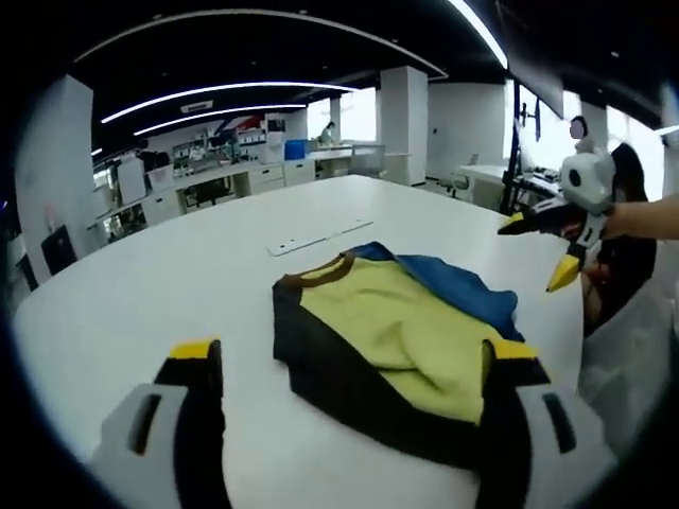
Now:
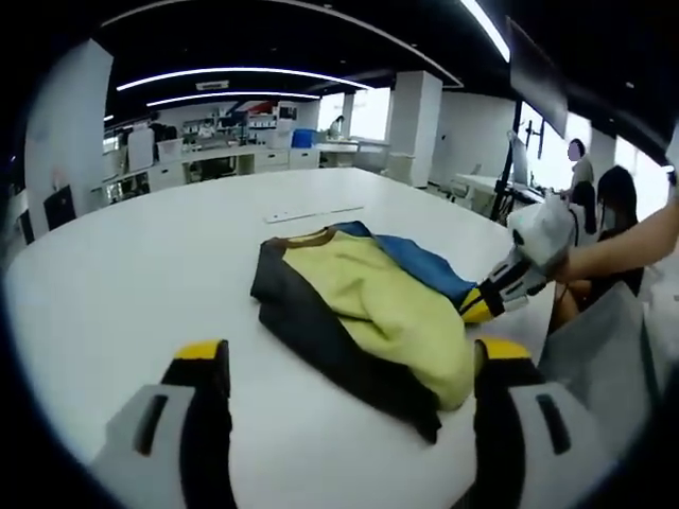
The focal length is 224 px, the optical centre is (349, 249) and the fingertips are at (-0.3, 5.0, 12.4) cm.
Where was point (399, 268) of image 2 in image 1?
[433, 297]
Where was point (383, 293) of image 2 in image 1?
[424, 333]
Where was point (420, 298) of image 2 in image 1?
[464, 331]
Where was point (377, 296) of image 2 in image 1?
[418, 338]
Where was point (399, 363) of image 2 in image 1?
[459, 418]
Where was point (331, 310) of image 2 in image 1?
[370, 364]
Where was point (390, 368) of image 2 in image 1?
[448, 422]
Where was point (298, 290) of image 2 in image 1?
[326, 343]
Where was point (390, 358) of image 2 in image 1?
[448, 413]
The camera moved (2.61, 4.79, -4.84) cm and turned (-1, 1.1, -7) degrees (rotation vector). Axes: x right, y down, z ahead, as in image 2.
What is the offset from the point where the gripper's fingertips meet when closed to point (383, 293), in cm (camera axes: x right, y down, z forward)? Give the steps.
Match in image 1: (424, 333)
Lens distortion: too large to triangulate
Depth: about 31.0 cm
Right of the camera: about 4.9 cm
Down from the camera: about 6.2 cm
Offset = (right, down, depth) - fingertips = (4.9, 6.2, 31.0) - (-0.3, 5.0, 12.4) = (5.2, 1.2, 18.6) cm
Is that point where the fingertips would close? no
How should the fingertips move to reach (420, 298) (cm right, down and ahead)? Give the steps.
Match in image 1: (464, 331)
Lens distortion: too large to triangulate
Depth: about 30.1 cm
Right of the camera: about 10.1 cm
Down from the camera: about 7.0 cm
Offset = (right, down, depth) - fingertips = (10.1, 7.0, 30.1) - (-0.3, 5.0, 12.4) = (10.4, 2.0, 17.7) cm
Is that point where the fingertips would close? no
